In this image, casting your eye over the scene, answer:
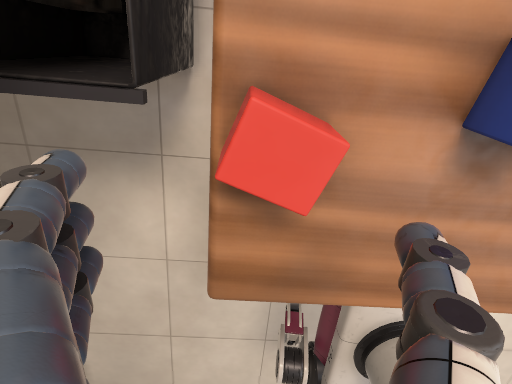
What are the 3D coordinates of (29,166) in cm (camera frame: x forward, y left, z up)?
(9.9, 7.4, 0.8)

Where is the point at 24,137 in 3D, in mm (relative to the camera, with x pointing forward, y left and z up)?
(1011, 771, 182)

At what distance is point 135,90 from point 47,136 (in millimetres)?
762

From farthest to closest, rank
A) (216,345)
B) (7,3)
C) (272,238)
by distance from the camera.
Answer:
(216,345) → (7,3) → (272,238)

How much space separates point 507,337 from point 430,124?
1.86m

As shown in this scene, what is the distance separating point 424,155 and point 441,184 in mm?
30

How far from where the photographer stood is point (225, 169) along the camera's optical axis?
167mm

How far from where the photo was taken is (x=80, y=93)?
45.1cm

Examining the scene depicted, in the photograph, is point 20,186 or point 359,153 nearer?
point 20,186

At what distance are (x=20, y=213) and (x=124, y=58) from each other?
981 mm

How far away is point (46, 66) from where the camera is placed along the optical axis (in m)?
0.56

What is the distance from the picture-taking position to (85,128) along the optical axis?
3.287 ft

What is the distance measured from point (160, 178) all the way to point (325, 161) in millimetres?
995

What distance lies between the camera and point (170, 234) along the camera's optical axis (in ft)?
3.90

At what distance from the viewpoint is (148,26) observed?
48.8 cm

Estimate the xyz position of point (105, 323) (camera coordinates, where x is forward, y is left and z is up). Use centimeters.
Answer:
(138.9, 68.9, -60.2)

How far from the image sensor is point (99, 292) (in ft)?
4.29

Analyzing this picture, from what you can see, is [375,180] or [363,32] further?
[375,180]

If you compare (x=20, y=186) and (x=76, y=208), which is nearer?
(x=20, y=186)

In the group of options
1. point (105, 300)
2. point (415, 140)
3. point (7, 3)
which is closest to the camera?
point (415, 140)

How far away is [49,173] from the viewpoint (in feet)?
0.31

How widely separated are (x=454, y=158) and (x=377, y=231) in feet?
0.25

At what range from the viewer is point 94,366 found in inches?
59.66
